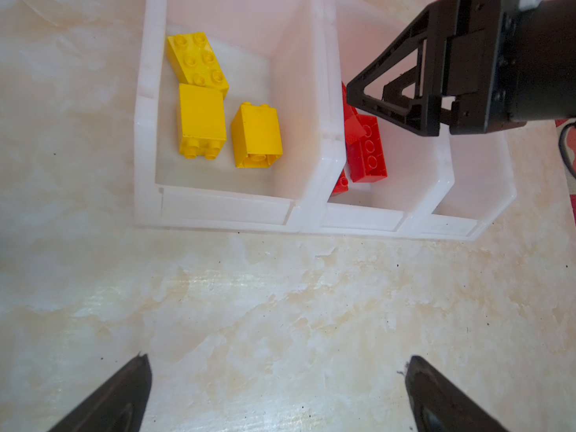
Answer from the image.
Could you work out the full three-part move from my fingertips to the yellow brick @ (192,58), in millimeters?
64 mm to the left, 100 mm up, 179 mm forward

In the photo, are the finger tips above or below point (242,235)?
below

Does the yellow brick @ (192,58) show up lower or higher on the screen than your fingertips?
higher

